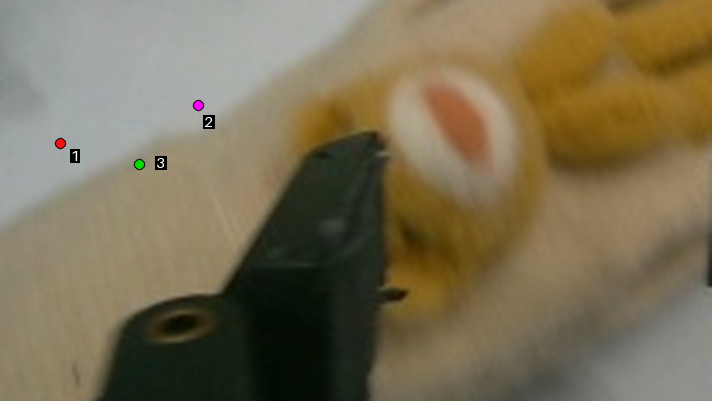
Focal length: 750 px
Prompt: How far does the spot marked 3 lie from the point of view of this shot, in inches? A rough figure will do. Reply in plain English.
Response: 8 in or so.

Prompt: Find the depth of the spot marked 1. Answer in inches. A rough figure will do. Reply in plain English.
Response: Somewhere near 9 in.

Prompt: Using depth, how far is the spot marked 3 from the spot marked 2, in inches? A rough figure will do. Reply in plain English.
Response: That's roughly 1 in.

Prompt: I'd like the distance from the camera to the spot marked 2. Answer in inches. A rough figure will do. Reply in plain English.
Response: The spot marked 2 sits about 9 in away.

